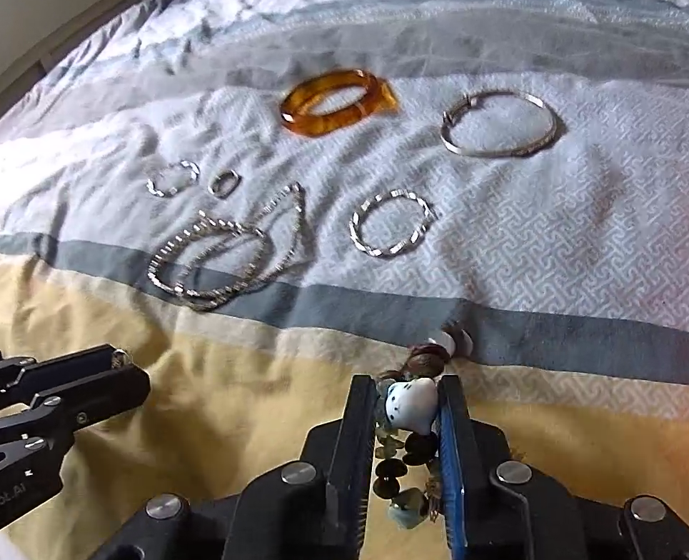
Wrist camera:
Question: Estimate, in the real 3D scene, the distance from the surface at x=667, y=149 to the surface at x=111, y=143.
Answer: approx. 456 mm

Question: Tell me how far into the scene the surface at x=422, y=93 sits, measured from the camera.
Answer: approx. 278 mm

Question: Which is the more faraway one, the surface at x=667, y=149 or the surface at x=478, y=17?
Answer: the surface at x=478, y=17

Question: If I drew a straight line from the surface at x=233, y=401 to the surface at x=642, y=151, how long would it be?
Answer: approx. 238 mm

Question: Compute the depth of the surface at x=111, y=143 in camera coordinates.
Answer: approx. 378 mm

